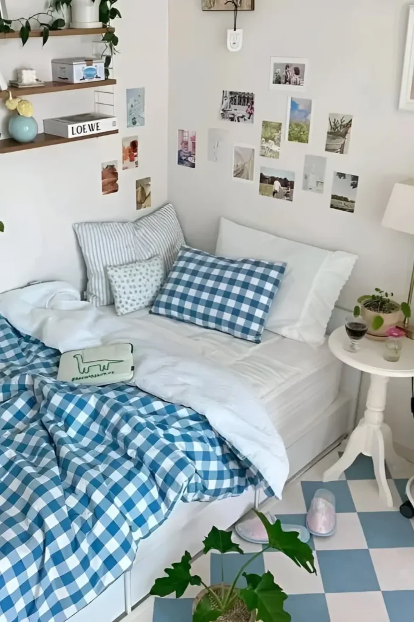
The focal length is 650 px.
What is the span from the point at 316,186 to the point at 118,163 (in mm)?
881

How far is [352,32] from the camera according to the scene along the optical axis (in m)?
2.32

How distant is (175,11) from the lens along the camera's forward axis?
2.83 metres

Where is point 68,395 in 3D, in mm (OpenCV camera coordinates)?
(-426, 259, 1999)

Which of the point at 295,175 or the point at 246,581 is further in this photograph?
the point at 295,175

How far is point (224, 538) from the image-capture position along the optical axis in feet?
5.78

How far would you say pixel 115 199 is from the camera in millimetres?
2898

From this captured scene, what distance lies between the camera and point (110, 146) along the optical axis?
2793 mm

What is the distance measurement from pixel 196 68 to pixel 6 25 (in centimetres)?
96

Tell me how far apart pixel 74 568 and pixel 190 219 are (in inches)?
73.5

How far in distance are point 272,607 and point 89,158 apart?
1896 millimetres

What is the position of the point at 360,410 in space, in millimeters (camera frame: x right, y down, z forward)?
(648, 418, 2729)

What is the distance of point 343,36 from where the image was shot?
92.5 inches

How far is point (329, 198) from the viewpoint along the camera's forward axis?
2.57 m

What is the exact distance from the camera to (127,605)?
1.91 metres

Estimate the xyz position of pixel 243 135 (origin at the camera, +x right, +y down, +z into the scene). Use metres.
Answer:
(0.16, -0.75, 2.77)

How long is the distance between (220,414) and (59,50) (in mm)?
1522

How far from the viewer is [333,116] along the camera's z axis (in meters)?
2.46

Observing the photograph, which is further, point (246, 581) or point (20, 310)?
point (20, 310)

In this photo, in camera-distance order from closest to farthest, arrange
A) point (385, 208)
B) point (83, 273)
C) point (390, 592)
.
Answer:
point (390, 592) → point (385, 208) → point (83, 273)

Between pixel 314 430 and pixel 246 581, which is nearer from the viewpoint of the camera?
pixel 246 581

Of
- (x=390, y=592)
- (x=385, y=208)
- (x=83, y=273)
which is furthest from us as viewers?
(x=83, y=273)

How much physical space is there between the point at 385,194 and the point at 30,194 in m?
1.37
